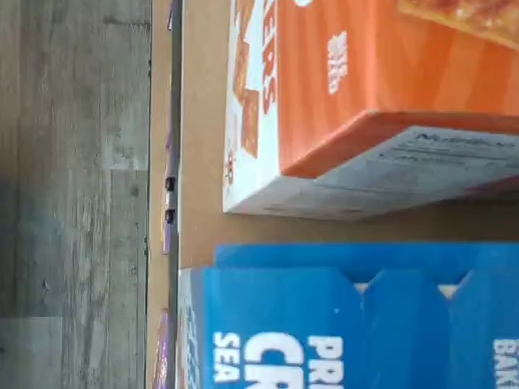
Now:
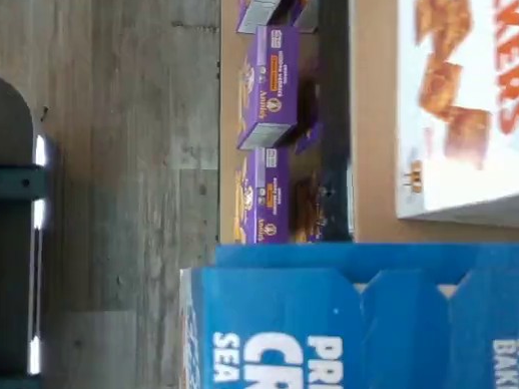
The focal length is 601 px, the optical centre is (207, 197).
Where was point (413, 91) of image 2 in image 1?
[231, 75]
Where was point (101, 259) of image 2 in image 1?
[27, 262]
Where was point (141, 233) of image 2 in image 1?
[70, 235]
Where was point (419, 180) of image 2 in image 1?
[231, 171]
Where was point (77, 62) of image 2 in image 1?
[4, 59]
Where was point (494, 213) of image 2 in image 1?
[290, 204]
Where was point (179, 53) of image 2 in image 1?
[112, 51]
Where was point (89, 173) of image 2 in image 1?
[15, 174]
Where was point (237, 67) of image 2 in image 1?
[168, 65]
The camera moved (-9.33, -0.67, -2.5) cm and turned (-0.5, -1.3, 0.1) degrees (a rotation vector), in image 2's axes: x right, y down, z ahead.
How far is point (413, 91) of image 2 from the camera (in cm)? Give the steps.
Same point in image 1: (231, 75)
Lens distortion: small
Without the rotation = (231, 75) rotated by (0.5, 1.3, -0.1) degrees = (245, 69)
Shift in x = 245 - 413 = -168 px
Pixels from centre = 245 - 207 = 38 px
Depth = (focal length · move right - pixels from centre · move ahead) / shift = (601 · (-9.33) - 38 · (-2.5)) / (-168) = (-5607.33 - (-95)) / (-168) = -5512.33 / (-168) = 32.8 cm
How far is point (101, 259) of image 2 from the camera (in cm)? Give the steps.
Same point in image 1: (27, 262)
Lens distortion: small
Without the rotation = (27, 262) rotated by (0.5, 1.3, -0.1) degrees = (42, 257)
Shift in x = 42 - 101 = -59 px
Pixels from centre = 42 - 207 = -165 px
Depth = (focal length · move right - pixels from centre · move ahead) / shift = (601 · (-9.33) - (-165) · (-2.5)) / (-59) = (-5607.33 - 412.5) / (-59) = -6019.83 / (-59) = 102.0 cm
